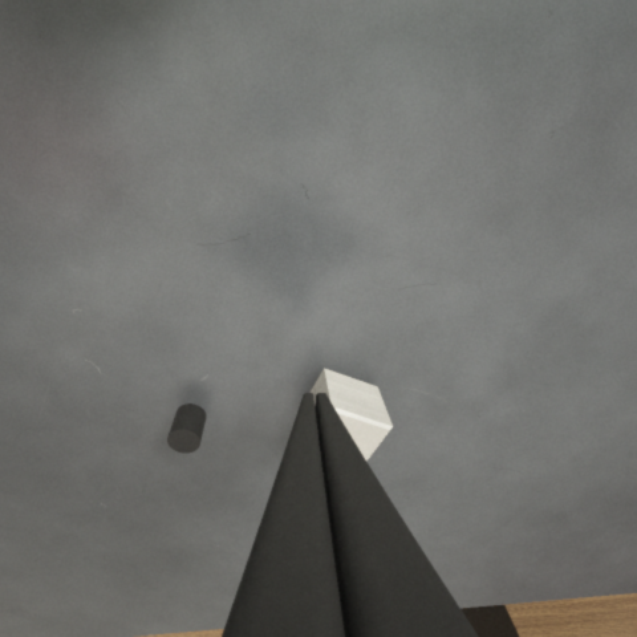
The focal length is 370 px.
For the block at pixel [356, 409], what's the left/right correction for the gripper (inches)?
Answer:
0.8 inches to the right
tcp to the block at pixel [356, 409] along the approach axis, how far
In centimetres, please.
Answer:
1.8 centimetres
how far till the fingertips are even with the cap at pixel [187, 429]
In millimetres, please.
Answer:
24 millimetres
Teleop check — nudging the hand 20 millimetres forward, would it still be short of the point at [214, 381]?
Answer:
yes
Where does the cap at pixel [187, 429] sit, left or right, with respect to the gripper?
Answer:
left
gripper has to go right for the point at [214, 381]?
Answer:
no
